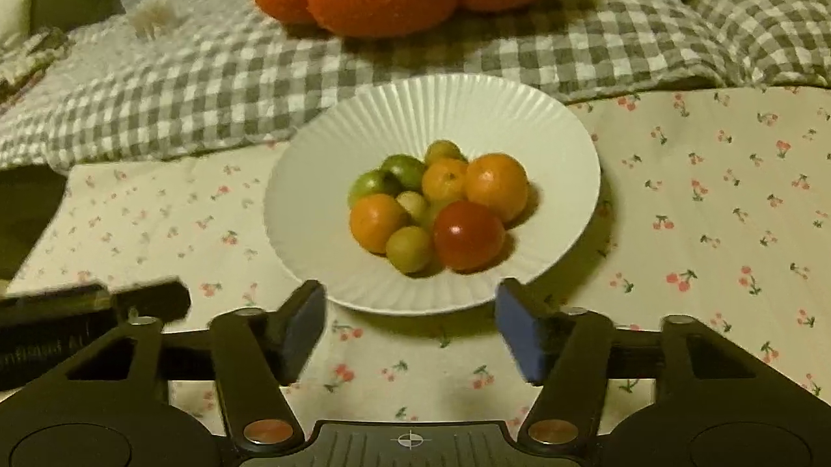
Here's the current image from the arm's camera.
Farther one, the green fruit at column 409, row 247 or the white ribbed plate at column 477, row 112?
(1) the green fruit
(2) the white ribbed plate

2

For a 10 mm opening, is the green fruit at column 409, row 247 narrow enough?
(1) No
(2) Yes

1

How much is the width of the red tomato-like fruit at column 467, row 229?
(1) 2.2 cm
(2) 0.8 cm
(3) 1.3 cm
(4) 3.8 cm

4

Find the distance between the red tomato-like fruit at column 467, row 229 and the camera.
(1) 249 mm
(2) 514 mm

1

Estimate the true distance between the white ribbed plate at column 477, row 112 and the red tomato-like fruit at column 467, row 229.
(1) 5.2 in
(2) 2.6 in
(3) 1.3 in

1

